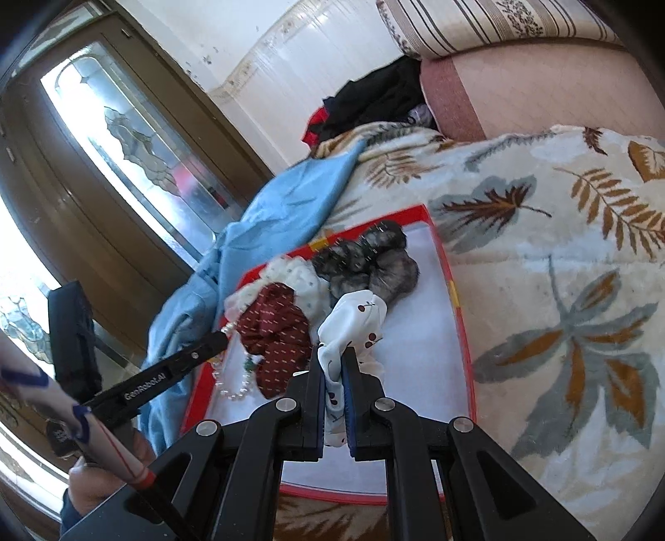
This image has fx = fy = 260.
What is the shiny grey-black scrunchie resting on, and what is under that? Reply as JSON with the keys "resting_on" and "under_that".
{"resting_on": "white board with a red border", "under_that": "bed sheet"}
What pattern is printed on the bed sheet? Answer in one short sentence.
The bed sheet has a print of grey and brown leaves on a cream background.
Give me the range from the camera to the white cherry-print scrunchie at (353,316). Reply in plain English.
From the lens, the white cherry-print scrunchie at (353,316) is about 11.8 centimeters away.
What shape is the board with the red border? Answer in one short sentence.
The board is rectangular.
